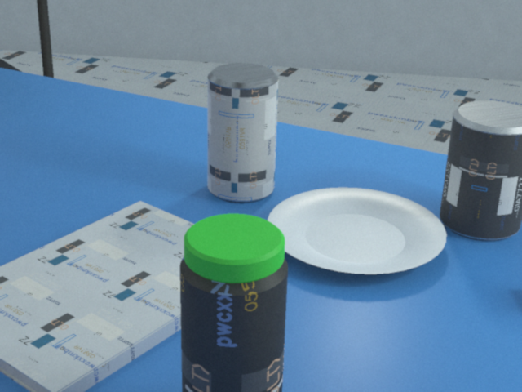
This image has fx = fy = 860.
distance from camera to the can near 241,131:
79.1 centimeters
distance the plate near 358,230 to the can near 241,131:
14.0 centimeters
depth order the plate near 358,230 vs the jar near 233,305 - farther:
The plate
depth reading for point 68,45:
344.6 centimeters
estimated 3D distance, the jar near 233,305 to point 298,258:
24.5 centimeters
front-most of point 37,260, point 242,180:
Point 37,260
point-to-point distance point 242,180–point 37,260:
21.1 centimeters
